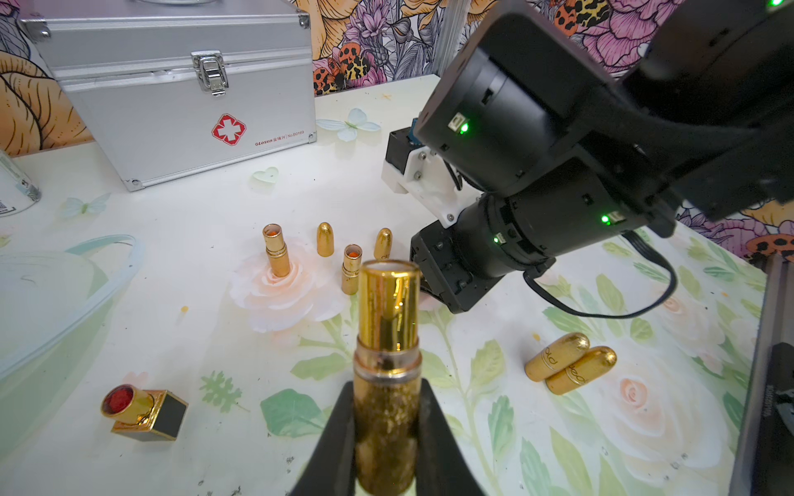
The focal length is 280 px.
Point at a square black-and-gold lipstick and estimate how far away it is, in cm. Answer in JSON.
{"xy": [144, 412], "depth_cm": 17.7}
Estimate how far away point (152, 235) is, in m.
0.31
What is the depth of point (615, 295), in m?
0.35
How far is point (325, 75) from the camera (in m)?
0.60
